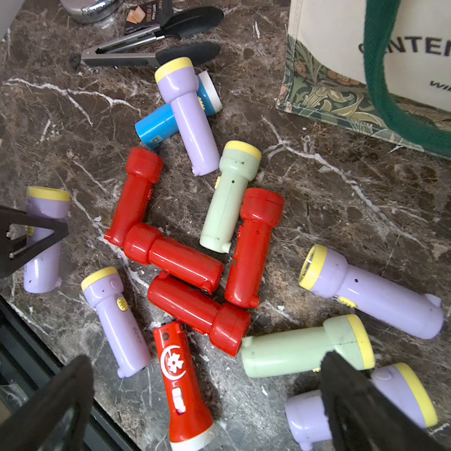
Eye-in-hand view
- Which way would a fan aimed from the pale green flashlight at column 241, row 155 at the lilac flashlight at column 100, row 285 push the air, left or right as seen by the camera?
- left
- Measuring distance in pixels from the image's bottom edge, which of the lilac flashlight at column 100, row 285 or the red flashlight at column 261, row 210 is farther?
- the red flashlight
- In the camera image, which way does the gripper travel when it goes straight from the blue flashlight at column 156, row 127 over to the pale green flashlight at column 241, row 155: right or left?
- right
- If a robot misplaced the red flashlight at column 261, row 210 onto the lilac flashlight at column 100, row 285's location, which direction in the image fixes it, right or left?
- right
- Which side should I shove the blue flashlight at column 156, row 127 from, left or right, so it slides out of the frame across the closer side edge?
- right
